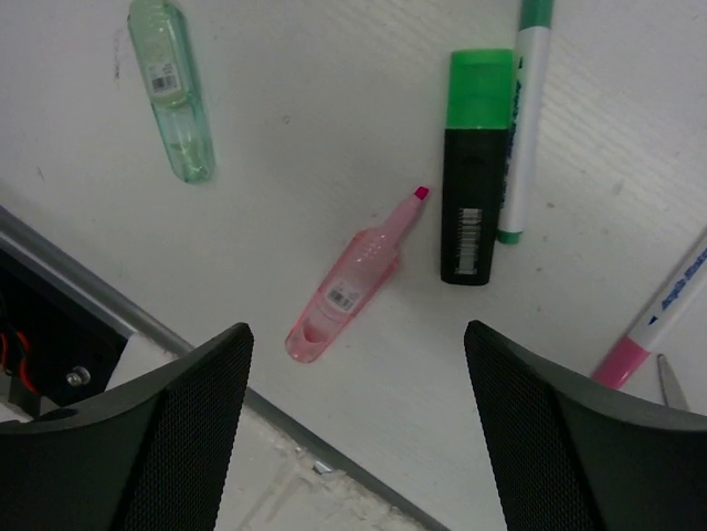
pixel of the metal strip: (133, 315)
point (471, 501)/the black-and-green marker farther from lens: point (471, 501)
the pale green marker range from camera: 8in
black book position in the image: can't see any black book
